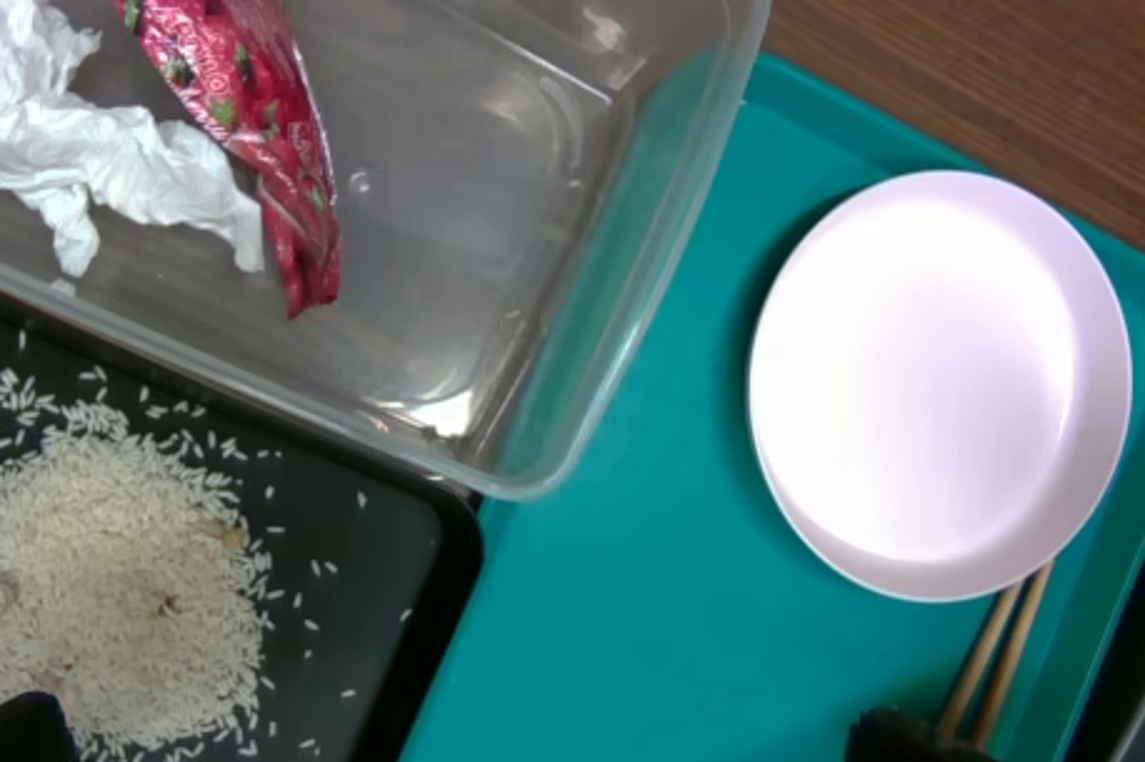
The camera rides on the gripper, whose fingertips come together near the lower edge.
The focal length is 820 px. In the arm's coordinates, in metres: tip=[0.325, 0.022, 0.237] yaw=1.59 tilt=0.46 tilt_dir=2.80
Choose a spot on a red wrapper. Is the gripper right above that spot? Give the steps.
Red wrapper: at (218, 46)
Going straight down, the gripper lands at: (361, 515)
Gap right in the picture ≈ -0.052 m
Gap up in the picture ≈ 0.169 m
Picture right, in the arm's axes = (cos(yaw), sin(yaw)) = (cos(1.59), sin(1.59)) = (-0.019, 1.000)
Picture up, in the arm's axes = (-sin(yaw), cos(yaw)) = (-1.000, -0.019)
Move = gap right × picture right + gap up × picture up = -0.052 × (-0.019, 1.000) + 0.169 × (-1.000, -0.019) = (-0.168, -0.055) m
New position = tip + move = (0.325, 0.022) + (-0.168, -0.055) = (0.157, -0.033) m
Length of the move = √((-0.168)² + (-0.055)²) = 0.177 m
Lined up (within 0.02 m)? 0.177 ≥ 0.02, so no
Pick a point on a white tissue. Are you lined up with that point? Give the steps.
White tissue: at (51, 148)
Going straight down, the gripper lands at: (361, 515)
Gap right in the picture ≈ -0.106 m
Gap up in the picture ≈ 0.129 m
Picture right, in the arm's axes = (cos(yaw), sin(yaw)) = (cos(1.59), sin(1.59)) = (-0.019, 1.000)
Picture up, in the arm's axes = (-sin(yaw), cos(yaw)) = (-1.000, -0.019)
Move = gap right × picture right + gap up × picture up = -0.106 × (-0.019, 1.000) + 0.129 × (-1.000, -0.019) = (-0.127, -0.108) m
New position = tip + move = (0.325, 0.022) + (-0.127, -0.108) = (0.198, -0.086) m
Length of the move = √((-0.127)² + (-0.108)²) = 0.167 m
Lined up (within 0.02 m)? 0.167 ≥ 0.02, so no
